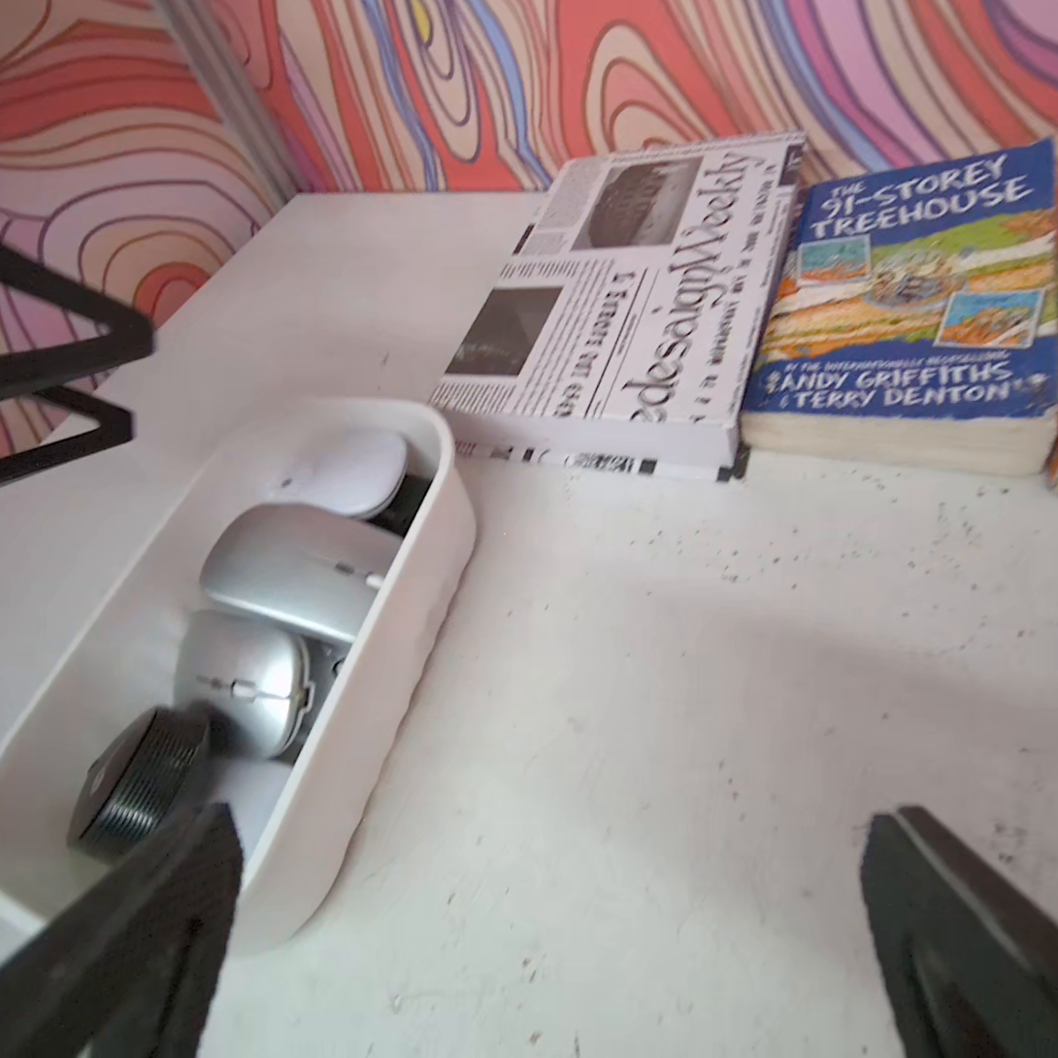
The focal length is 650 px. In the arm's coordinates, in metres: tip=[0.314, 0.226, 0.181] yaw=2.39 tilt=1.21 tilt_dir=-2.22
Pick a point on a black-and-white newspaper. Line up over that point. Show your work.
Black-and-white newspaper: pixel (605, 356)
Going straight down, the gripper lands at: (698, 994)
Offset right in the image ~ -0.015 m
Offset up in the image ~ 0.262 m
Image right, in the arm's axes = (cos(yaw), sin(yaw)) = (cos(2.39), sin(2.39)) = (-0.731, 0.683)
Image up, in the arm's axes = (-sin(yaw), cos(yaw)) = (-0.683, -0.731)
Move = offset right * image right + offset up * image up = -0.015 * (-0.731, 0.683) + 0.262 * (-0.683, -0.731) = (-0.168, -0.202) m
New position = tip + move = (0.314, 0.226) + (-0.168, -0.202) = (0.146, 0.024) m
Distance to move = sqrt((-0.168)**2 + (-0.202)**2) = 0.263 m
Already lined up (within 0.02 m)? 0.263 >= 0.02, so no
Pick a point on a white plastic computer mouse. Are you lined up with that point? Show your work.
White plastic computer mouse: pixel (346, 478)
Going straight down, the gripper lands at: (698, 994)
Offset right in the image ~ -0.161 m
Offset up in the image ~ 0.211 m
Image right, in the arm's axes = (cos(yaw), sin(yaw)) = (cos(2.39), sin(2.39)) = (-0.731, 0.683)
Image up, in the arm's axes = (-sin(yaw), cos(yaw)) = (-0.683, -0.731)
Move = offset right * image right + offset up * image up = -0.161 * (-0.731, 0.683) + 0.211 * (-0.683, -0.731) = (-0.026, -0.264) m
New position = tip + move = (0.314, 0.226) + (-0.026, -0.264) = (0.288, -0.038) m
Distance to move = sqrt((-0.026)**2 + (-0.264)**2) = 0.265 m
Lined up (within 0.02 m)? 0.265 >= 0.02, so no
